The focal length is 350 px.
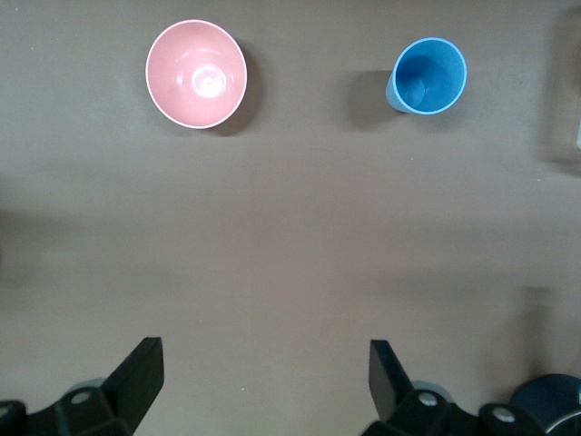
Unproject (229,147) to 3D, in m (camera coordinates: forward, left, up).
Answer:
(0.529, 0.096, 0.108)

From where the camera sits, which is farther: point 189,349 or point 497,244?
point 189,349

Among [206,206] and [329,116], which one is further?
[206,206]

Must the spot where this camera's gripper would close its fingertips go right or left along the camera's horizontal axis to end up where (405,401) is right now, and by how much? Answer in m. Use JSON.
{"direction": "right", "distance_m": 0.045}

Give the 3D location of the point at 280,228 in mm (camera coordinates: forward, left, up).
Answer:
(548, 18, -14)

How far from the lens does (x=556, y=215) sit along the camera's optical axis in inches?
20.40

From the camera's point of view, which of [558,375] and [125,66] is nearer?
[125,66]

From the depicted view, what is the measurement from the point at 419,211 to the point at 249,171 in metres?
0.265

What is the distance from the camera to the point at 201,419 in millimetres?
623

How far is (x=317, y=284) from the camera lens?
561 mm

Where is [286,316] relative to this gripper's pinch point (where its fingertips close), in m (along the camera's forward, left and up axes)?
(0.412, 0.000, -0.099)

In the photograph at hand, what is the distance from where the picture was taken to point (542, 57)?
48.0 cm

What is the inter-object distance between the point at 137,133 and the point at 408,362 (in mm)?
566

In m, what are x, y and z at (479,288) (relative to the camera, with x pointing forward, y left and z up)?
(0.546, -0.293, -0.108)

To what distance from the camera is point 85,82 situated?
1.720 ft

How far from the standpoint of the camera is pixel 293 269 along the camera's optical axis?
0.559 meters

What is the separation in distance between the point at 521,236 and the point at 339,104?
0.340 metres

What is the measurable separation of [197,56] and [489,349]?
636mm

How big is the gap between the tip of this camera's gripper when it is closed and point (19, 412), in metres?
0.092

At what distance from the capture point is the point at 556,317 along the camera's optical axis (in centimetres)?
54.6

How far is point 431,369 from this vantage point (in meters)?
0.577

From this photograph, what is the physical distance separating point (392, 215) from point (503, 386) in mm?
345

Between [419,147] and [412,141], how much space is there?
1.4 centimetres

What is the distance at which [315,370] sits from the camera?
1.937 feet

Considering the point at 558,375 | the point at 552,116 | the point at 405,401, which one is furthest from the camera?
the point at 558,375

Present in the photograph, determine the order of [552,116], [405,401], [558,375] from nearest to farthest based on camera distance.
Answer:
[405,401] < [552,116] < [558,375]

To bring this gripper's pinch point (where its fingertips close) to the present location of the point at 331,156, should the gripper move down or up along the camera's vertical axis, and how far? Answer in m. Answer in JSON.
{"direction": "up", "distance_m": 0.153}
